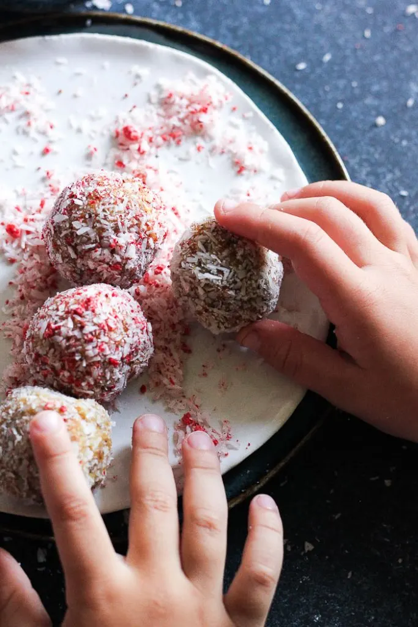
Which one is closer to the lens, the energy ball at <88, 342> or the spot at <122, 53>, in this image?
The energy ball at <88, 342>
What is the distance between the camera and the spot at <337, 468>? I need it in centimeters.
~31.8 cm
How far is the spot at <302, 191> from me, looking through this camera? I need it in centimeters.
~31.3 cm
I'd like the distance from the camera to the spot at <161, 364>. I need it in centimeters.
~30.0 cm
